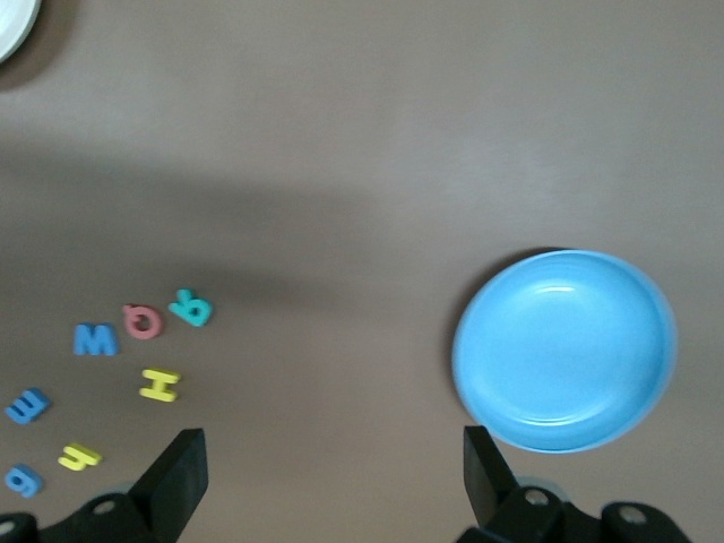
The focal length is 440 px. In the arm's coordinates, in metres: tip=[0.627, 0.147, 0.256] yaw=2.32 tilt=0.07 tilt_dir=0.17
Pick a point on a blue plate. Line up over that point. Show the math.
Blue plate: pixel (561, 351)
Going straight down, the gripper lands at: (360, 288)
Error right in the image ≈ 0.191 m
Error up in the image ≈ -0.062 m
Image right, in the arm's axes = (cos(yaw), sin(yaw)) = (cos(2.32), sin(2.32)) = (-0.681, 0.732)
Image up, in the arm's axes = (-sin(yaw), cos(yaw)) = (-0.732, -0.681)
Move = error right × image right + error up × image up = 0.191 × (-0.681, 0.732) + (-0.062) × (-0.732, -0.681) = (-0.085, 0.182) m
Goal = tip + move = (0.627, 0.147) + (-0.085, 0.182) = (0.542, 0.329) m
Distance to move = √((-0.085)² + 0.182²) = 0.201 m
Already lined up (within 0.02 m)? 0.201 ≥ 0.02, so no
